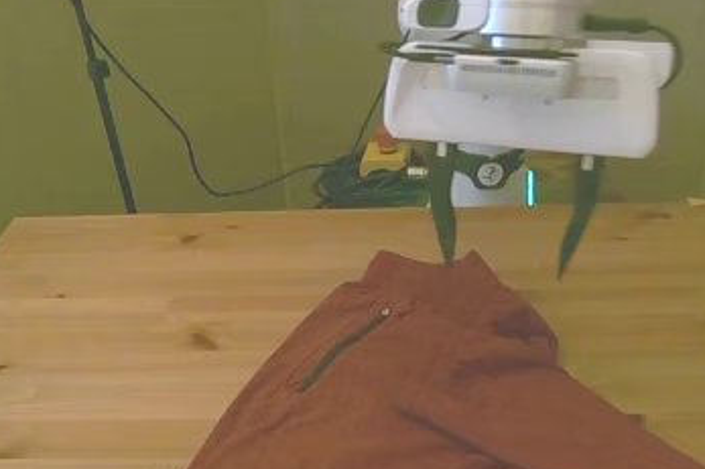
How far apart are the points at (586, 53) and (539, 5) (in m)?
0.05
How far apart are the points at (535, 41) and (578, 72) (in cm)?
3.7
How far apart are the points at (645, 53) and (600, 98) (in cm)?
4.0
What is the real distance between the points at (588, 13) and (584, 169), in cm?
10.8
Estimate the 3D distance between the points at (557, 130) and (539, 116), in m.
0.02
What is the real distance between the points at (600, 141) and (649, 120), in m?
0.03
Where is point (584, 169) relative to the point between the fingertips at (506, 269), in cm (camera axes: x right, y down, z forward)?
4.7, -7.2, -4.9
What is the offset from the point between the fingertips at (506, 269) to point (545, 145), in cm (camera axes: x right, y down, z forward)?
1.9, -8.9, -5.2
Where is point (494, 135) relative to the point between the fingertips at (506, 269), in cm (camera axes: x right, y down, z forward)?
-1.7, -9.8, -4.4
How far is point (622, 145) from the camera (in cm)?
55.4
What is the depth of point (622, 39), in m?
0.55
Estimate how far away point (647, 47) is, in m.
0.54
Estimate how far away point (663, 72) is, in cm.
53.5
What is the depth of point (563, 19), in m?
0.53
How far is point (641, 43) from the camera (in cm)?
54.5
